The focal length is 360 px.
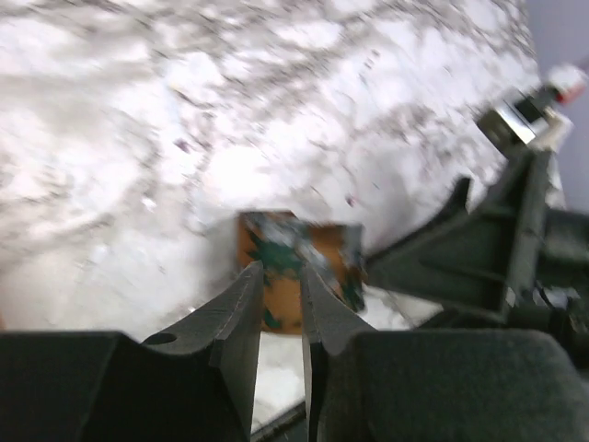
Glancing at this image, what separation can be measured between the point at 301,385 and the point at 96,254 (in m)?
0.177

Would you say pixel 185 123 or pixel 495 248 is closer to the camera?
pixel 495 248

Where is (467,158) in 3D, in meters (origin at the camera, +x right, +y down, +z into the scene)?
(0.207, -0.081, 0.436)

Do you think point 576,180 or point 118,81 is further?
point 576,180

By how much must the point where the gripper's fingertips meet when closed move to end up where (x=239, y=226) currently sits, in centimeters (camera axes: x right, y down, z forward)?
(-3.0, -1.8, 7.8)

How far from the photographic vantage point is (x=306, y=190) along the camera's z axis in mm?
300

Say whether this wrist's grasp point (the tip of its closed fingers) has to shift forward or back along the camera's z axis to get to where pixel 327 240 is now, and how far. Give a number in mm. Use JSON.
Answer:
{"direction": "forward", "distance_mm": 84}

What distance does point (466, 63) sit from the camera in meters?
0.450

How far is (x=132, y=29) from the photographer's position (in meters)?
0.233

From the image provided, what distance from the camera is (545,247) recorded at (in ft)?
0.768

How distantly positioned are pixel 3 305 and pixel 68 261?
36 mm

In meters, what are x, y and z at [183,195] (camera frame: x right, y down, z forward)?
(-0.077, -0.020, 0.244)

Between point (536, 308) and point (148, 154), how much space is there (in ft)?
1.394

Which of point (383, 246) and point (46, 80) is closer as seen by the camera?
point (46, 80)

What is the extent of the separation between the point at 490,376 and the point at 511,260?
0.204m

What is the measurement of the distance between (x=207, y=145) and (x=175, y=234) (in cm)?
6.7

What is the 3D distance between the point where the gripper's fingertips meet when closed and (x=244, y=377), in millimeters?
52

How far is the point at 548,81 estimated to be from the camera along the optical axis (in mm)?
251

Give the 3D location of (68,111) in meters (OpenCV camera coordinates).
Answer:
(-0.135, -0.067, 0.210)

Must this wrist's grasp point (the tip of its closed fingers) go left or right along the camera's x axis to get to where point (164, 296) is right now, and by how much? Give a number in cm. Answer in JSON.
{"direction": "left", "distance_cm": 7.9}

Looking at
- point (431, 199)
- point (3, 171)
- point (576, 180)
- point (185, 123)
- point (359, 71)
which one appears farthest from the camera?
point (576, 180)

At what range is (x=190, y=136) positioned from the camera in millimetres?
249

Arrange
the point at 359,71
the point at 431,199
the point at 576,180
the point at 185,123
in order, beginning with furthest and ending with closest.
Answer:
the point at 576,180 → the point at 431,199 → the point at 359,71 → the point at 185,123

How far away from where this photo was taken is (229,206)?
26.1 cm

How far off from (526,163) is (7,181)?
287mm

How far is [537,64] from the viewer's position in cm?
57.0

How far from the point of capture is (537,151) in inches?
7.89
